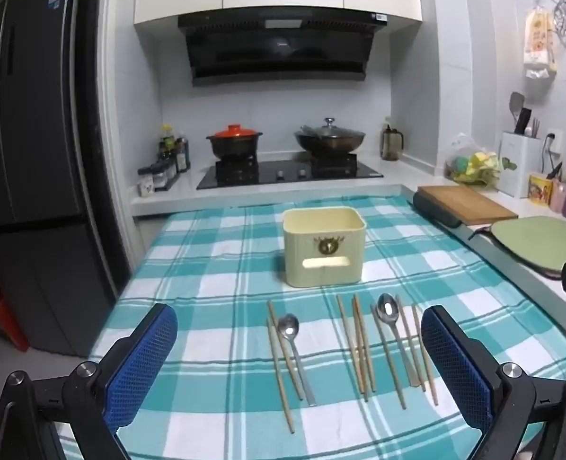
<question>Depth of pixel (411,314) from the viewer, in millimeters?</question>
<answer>482 millimeters</answer>
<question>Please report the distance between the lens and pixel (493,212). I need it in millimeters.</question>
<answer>684 millimeters</answer>
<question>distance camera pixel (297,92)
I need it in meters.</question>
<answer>1.409 meters</answer>
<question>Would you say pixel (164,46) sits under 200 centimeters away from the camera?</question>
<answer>Yes</answer>
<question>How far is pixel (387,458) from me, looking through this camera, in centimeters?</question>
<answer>24.3 centimeters</answer>
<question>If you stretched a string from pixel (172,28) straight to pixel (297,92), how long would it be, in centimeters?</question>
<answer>72.3 centimeters</answer>
